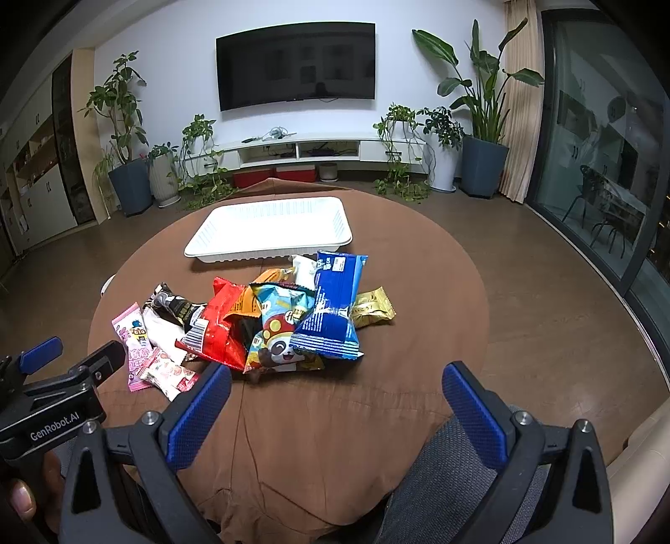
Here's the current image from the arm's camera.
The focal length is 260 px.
Q: If I'm looking through this camera, how far away is the blue packet at <335, 303>?
A: 9.1 inches.
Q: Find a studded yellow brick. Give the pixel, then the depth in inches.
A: This photo doesn't show any studded yellow brick.
Q: Tell me the distance from the camera to the surface at <483, 209>.
A: 76.2 inches.
Q: which one closer to camera, the surface at <532, 212> or the panda bag at <283, 331>?
A: The panda bag at <283, 331>.
Q: Next, the distance between the gold packet at <373, 312> and the surface at <413, 248>.
A: 7.5 inches.
Q: Please determine whether the surface at <207, 168> is closer to the camera than the surface at <275, 383>.
A: No.
